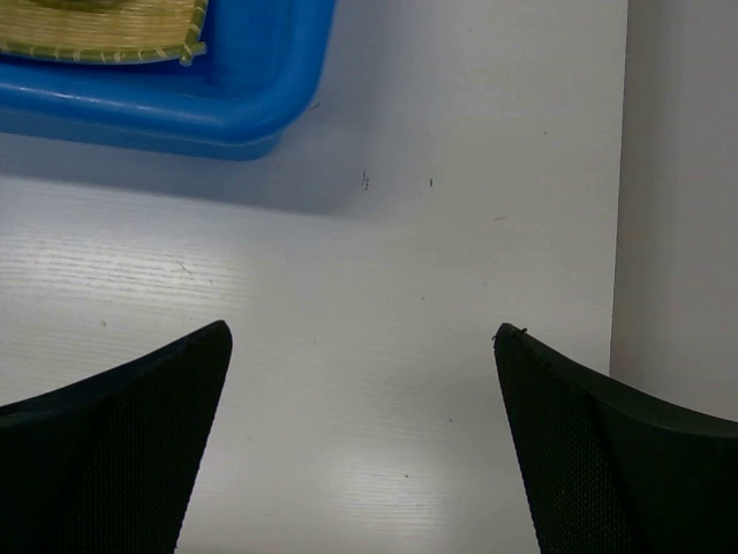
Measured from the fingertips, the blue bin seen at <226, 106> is 14.3 centimeters away.
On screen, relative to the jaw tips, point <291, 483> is lower.
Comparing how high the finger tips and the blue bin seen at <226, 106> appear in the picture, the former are lower.
